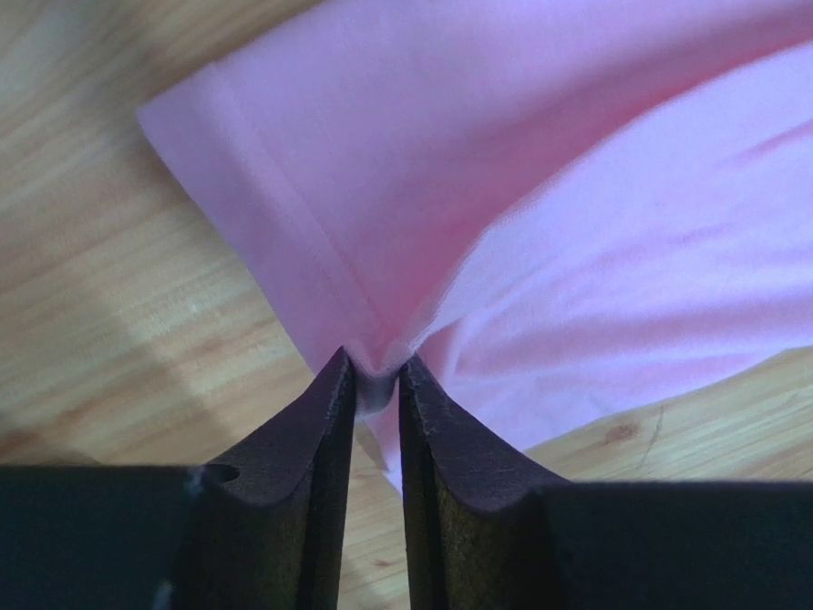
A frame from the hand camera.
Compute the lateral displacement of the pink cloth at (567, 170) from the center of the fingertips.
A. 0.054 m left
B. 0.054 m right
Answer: B.
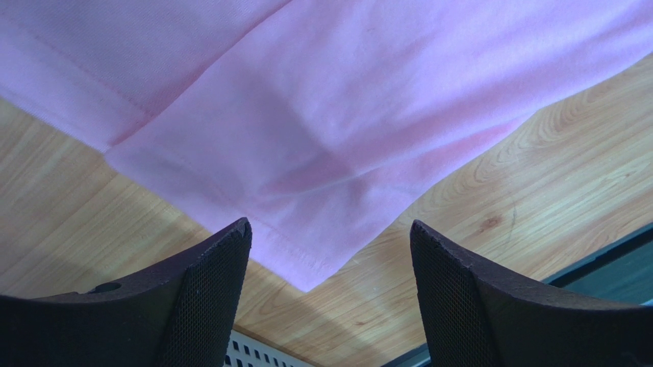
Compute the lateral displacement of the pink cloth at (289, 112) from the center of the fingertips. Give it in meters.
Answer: 0.019 m left
